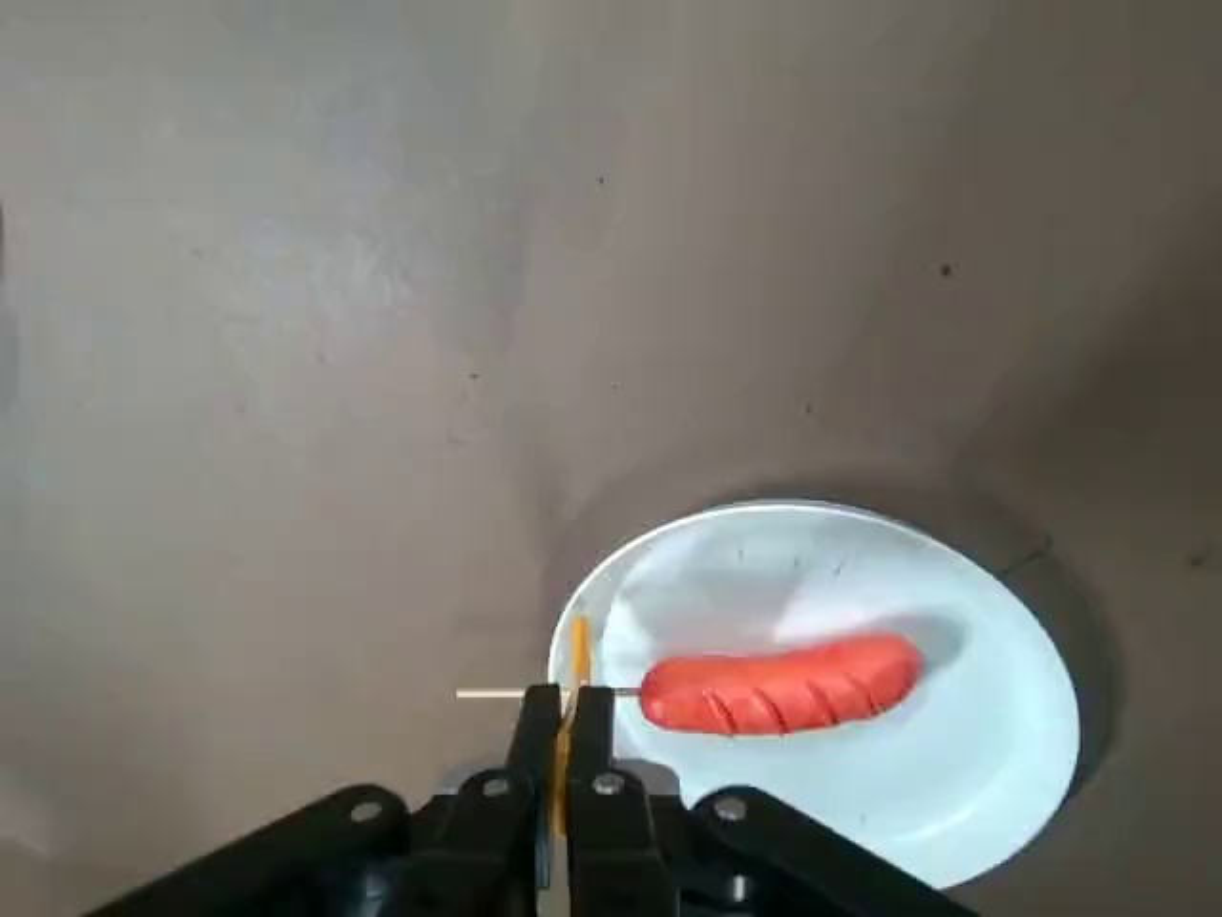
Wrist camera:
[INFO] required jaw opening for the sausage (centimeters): 2.6
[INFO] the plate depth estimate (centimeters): 27.5
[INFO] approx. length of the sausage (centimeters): 9.6
